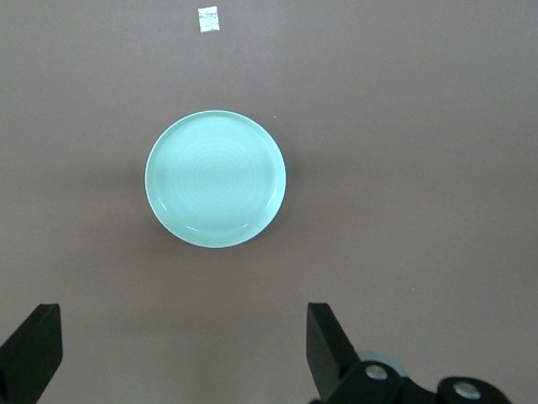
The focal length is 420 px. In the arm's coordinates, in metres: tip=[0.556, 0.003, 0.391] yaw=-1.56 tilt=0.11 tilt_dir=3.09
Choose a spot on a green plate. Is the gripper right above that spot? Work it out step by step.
Green plate: at (215, 172)
Where the gripper would land: (205, 142)
Offset right in the image ≈ 0.013 m
Offset up in the image ≈ -0.041 m
Image right, in the arm's axes = (cos(yaw), sin(yaw)) = (cos(-1.56), sin(-1.56)) = (0.011, -1.000)
Image up, in the arm's axes = (-sin(yaw), cos(yaw)) = (1.000, 0.011)
Move = offset right * image right + offset up * image up = 0.013 * (0.011, -1.000) + (-0.041) * (1.000, 0.011) = (-0.041, -0.013) m
New position = tip + move = (0.556, 0.003) + (-0.041, -0.013) = (0.515, -0.010) m
Length of the move = sqrt((-0.041)^2 + (-0.013)^2) = 0.043 m
Lined up (within 0.02 m)? 0.043 >= 0.02, so no
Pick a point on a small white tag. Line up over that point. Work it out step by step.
Small white tag: at (209, 18)
Where the gripper would land: (205, 142)
Offset right in the image ≈ 0.009 m
Offset up in the image ≈ 0.158 m
Image right, in the arm's axes = (cos(yaw), sin(yaw)) = (cos(-1.56), sin(-1.56)) = (0.011, -1.000)
Image up, in the arm's axes = (-sin(yaw), cos(yaw)) = (1.000, 0.011)
Move = offset right * image right + offset up * image up = 0.009 * (0.011, -1.000) + 0.158 * (1.000, 0.011) = (0.158, -0.007) m
New position = tip + move = (0.556, 0.003) + (0.158, -0.007) = (0.714, -0.004) m
Length of the move = sqrt(0.158^2 + (-0.007)^2) = 0.158 m
Lined up to begin with (within 0.02 m)? 0.158 >= 0.02, so no
